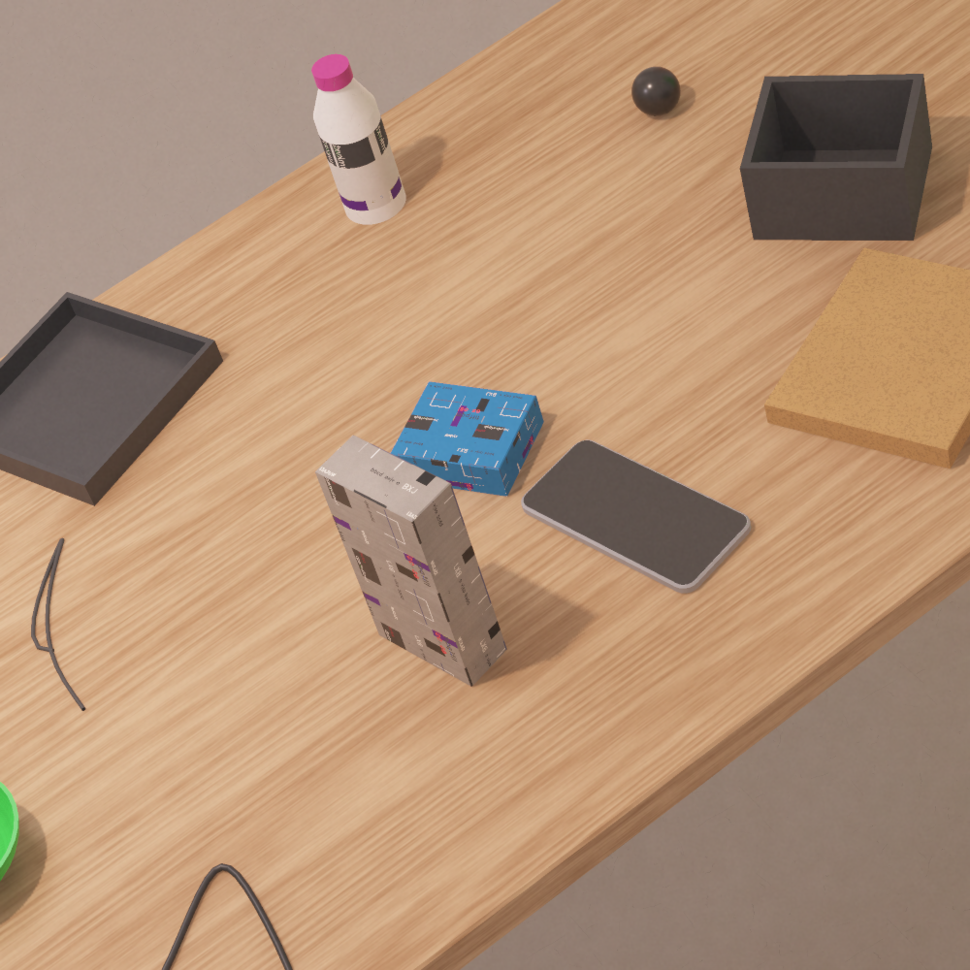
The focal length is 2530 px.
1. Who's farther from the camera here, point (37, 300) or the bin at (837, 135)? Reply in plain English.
Between point (37, 300) and the bin at (837, 135), the one lying at greater depth is point (37, 300).
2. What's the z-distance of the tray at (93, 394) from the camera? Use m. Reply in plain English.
The scene depth at the tray at (93, 394) is 1.97 metres.
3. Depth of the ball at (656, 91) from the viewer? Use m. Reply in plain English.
The scene depth at the ball at (656, 91) is 2.03 metres.
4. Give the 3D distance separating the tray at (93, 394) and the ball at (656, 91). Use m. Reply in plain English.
In the real scene, the tray at (93, 394) and the ball at (656, 91) are separated by 0.51 metres, point to point.
